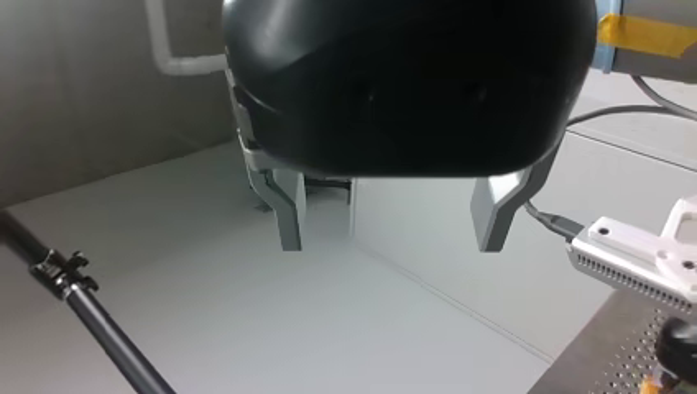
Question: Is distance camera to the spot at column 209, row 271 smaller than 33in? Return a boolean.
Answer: false

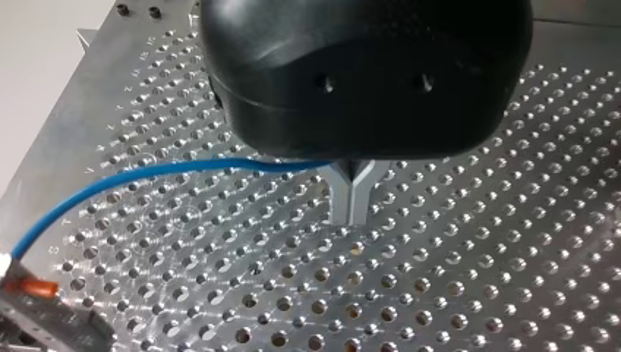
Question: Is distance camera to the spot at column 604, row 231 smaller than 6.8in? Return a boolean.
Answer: false

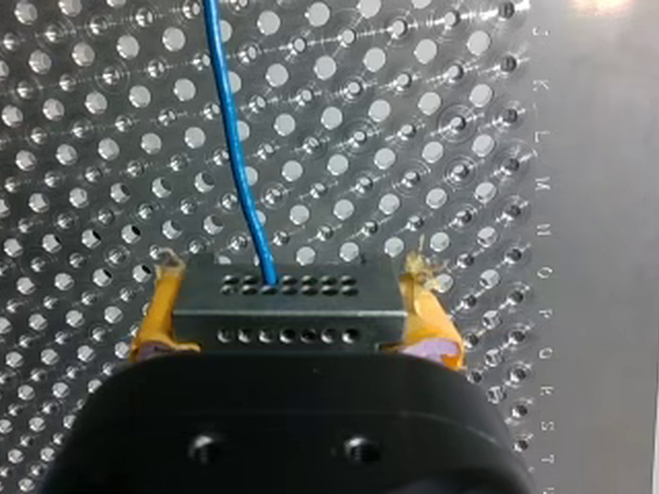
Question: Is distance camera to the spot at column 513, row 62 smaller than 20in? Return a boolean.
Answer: true

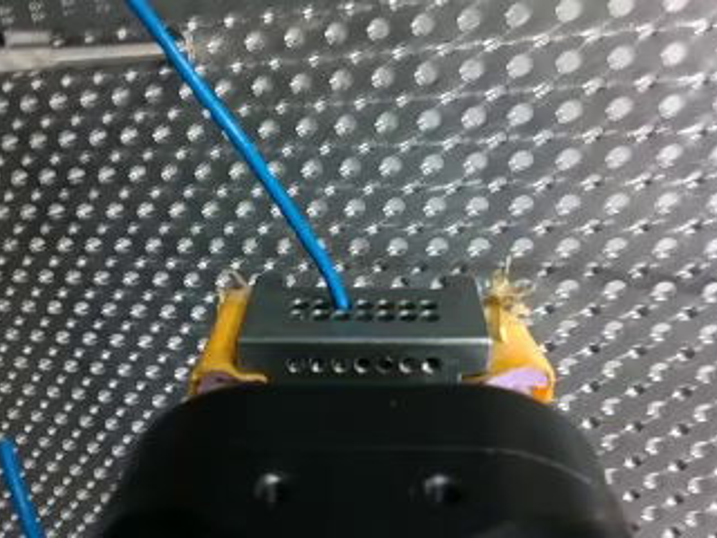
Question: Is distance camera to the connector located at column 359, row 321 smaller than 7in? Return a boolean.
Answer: true

